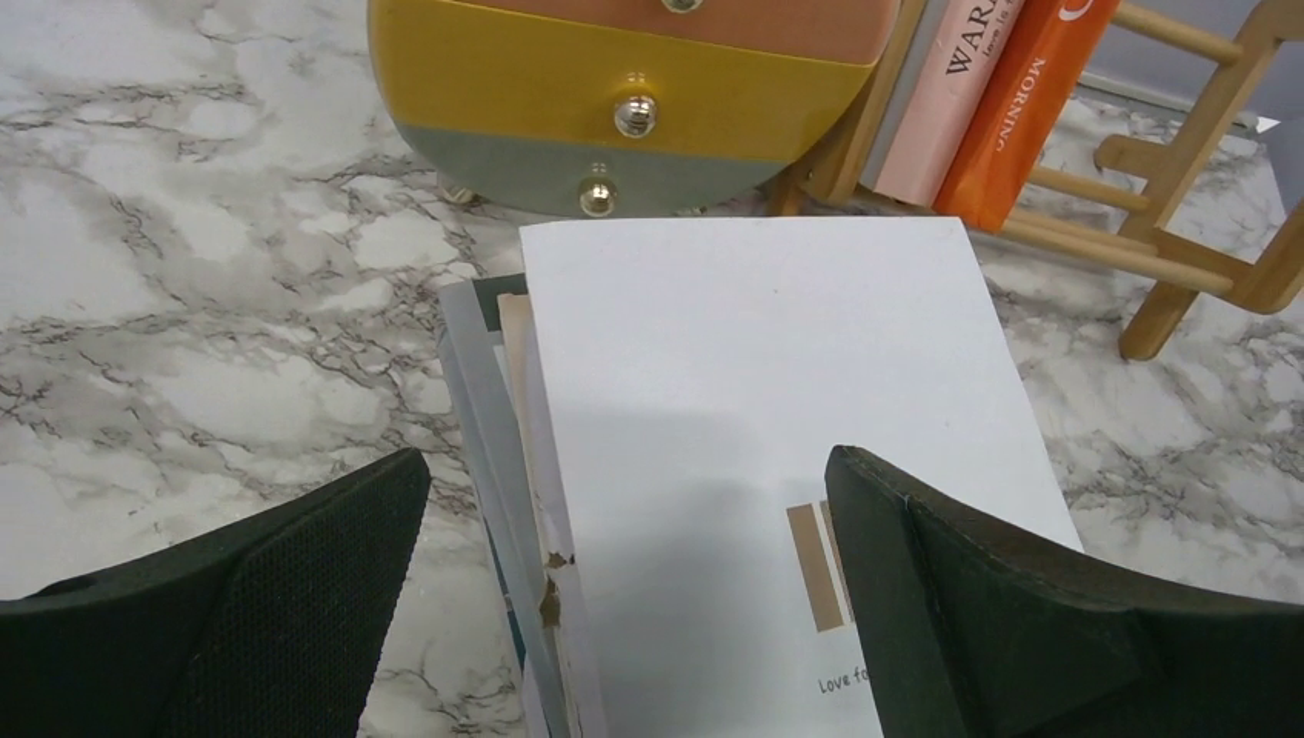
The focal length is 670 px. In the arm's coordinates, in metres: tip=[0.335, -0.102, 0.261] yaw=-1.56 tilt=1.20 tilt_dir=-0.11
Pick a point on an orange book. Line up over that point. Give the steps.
Orange book: pixel (1020, 116)
Going straight down, the gripper lands at: (608, 471)
Gap right in the picture ~ 0.213 m
Gap up in the picture ~ 0.192 m
Picture right, in the arm's axes = (cos(yaw), sin(yaw)) = (cos(-1.56), sin(-1.56)) = (0.011, -1.000)
Picture up, in the arm's axes = (-sin(yaw), cos(yaw)) = (1.000, 0.011)
Move = gap right * picture right + gap up * picture up = 0.213 * (0.011, -1.000) + 0.192 * (1.000, 0.011) = (0.194, -0.211) m
Goal = tip + move = (0.335, -0.102) + (0.194, -0.211) = (0.529, -0.313) m
Distance to move = sqrt(0.194**2 + (-0.211)**2) = 0.287 m
Lined up already (within 0.02 m)? 0.287 >= 0.02, so no
